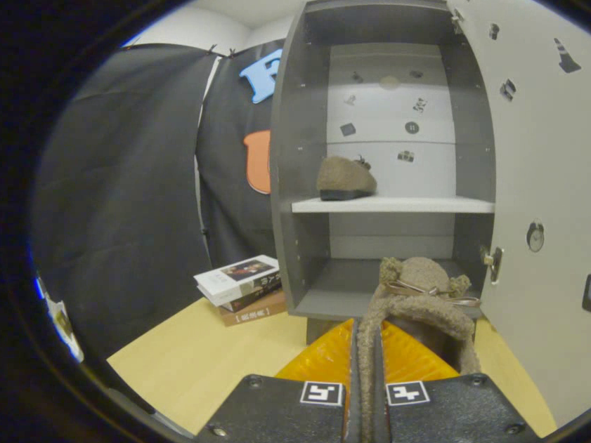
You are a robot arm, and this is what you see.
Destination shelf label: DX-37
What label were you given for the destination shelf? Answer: The destination shelf label is DX-37.
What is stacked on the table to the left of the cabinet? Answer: It is a small stack of books.
Point 308,230 and point 560,254: which is further from the camera? Answer: Point 308,230 is further.
Next, the distance between the grey open-doored shoe cabinet at pixel 301,186 and point 308,230. No need to be exact. Answer: Looks like 4 in.
Which one is closer to the lens, point 412,122 or point 486,236, in this image? Answer: The closer one is point 486,236.
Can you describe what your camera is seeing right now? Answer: My gripper is holding a fuzzy brown slipper-like shoe in front of an open grey cabinet with another brown shoe on its shelf, beside a small stack of books on a light wooden surface.
What's the camera depth reading for the grey open-doored shoe cabinet at pixel 301,186? No need to be exact. Answer: The grey open-doored shoe cabinet at pixel 301,186 sits about 17 in away.
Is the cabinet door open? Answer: Yes, it's open.
